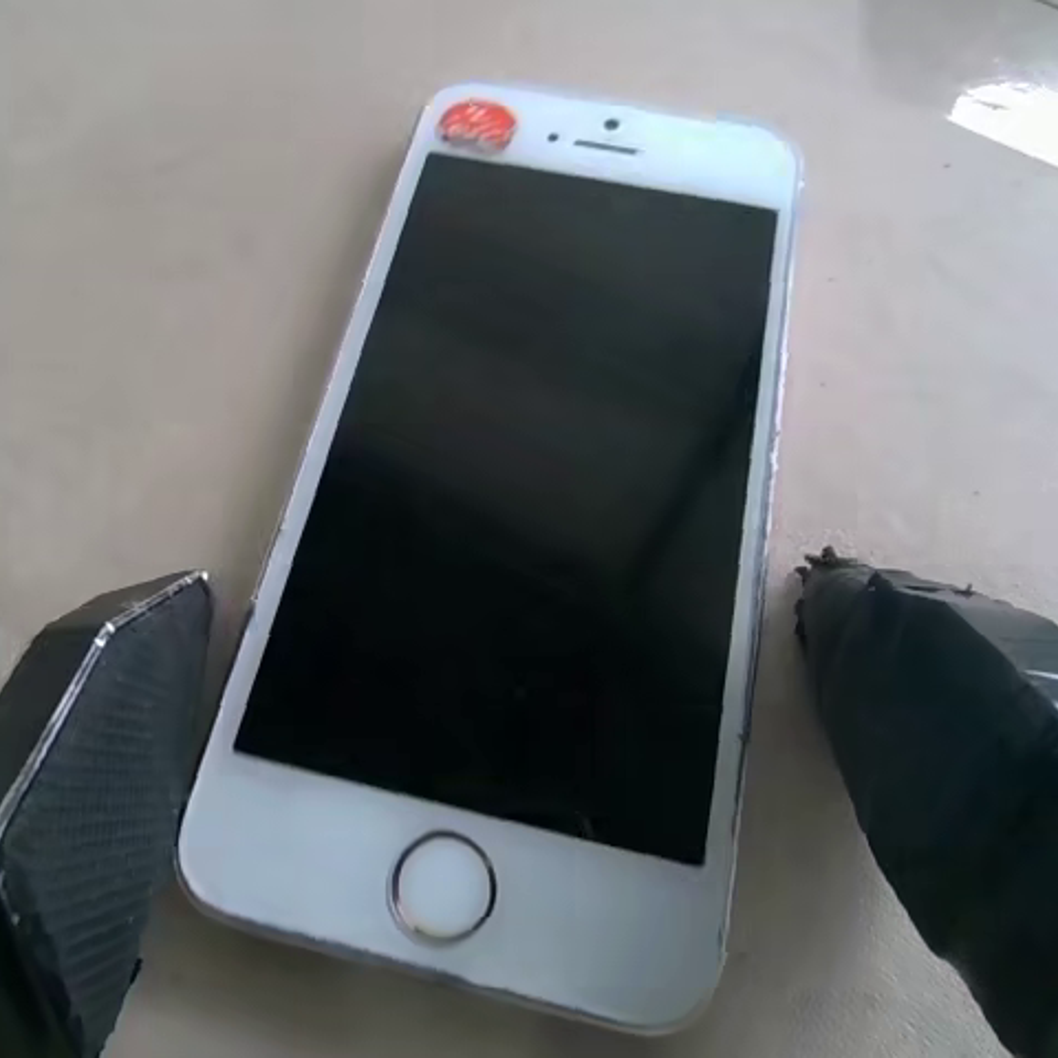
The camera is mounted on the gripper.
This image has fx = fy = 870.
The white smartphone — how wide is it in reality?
5.4 centimeters

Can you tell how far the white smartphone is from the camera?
9.8 centimeters

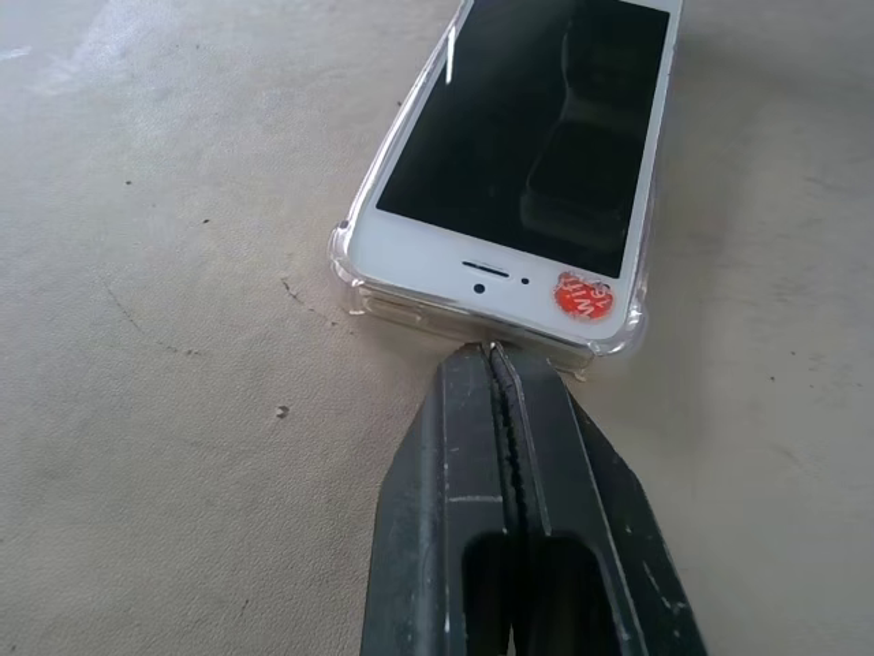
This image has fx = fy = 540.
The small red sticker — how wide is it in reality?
1.1 centimeters

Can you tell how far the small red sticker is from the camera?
10.2 centimeters

